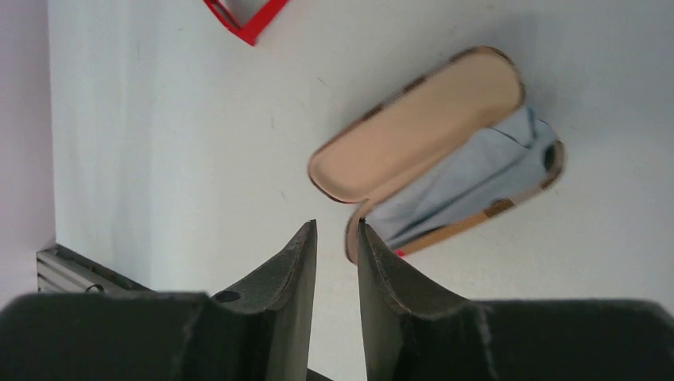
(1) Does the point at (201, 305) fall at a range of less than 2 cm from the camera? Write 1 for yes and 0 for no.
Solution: 0
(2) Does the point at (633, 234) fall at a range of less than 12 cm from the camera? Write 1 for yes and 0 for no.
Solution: 0
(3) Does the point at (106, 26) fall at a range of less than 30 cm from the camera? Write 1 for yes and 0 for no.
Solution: 0
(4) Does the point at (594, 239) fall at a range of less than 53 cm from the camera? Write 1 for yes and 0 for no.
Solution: 1
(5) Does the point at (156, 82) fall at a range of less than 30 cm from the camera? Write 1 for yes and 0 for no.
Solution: 0
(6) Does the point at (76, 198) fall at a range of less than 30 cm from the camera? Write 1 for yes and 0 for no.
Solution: 0
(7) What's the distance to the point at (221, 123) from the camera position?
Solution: around 36.9 cm
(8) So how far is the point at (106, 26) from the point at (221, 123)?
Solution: around 25.7 cm
